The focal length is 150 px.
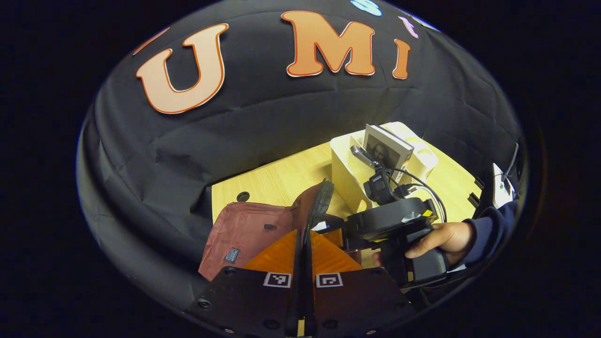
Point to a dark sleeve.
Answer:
(493, 230)

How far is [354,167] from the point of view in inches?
19.92

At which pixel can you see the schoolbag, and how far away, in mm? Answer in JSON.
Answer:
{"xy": [244, 232], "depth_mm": 340}

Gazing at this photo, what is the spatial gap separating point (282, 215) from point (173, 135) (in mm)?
463

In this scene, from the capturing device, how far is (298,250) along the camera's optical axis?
10.0cm

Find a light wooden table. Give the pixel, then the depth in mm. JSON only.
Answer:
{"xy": [276, 180], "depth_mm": 594}

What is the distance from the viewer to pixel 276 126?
0.507m

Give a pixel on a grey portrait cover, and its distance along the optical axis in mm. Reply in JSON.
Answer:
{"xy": [387, 149], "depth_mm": 351}

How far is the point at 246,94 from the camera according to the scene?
14.30 inches

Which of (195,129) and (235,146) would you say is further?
(235,146)

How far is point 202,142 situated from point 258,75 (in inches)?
12.25

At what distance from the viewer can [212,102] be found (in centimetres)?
33.9

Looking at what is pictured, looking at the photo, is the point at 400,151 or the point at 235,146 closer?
the point at 400,151

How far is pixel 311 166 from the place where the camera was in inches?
24.58

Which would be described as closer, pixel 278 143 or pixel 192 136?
pixel 192 136

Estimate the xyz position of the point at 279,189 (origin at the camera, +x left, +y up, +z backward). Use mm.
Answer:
(76, -73, -563)

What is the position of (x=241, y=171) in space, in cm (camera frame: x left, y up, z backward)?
(25.5, 0.4, -62.5)

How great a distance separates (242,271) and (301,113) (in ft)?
1.751

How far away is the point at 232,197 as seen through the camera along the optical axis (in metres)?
0.561

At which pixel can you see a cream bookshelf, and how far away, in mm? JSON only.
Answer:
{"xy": [345, 173], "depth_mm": 409}

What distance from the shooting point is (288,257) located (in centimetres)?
9.0

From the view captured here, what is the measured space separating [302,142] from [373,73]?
0.475 metres
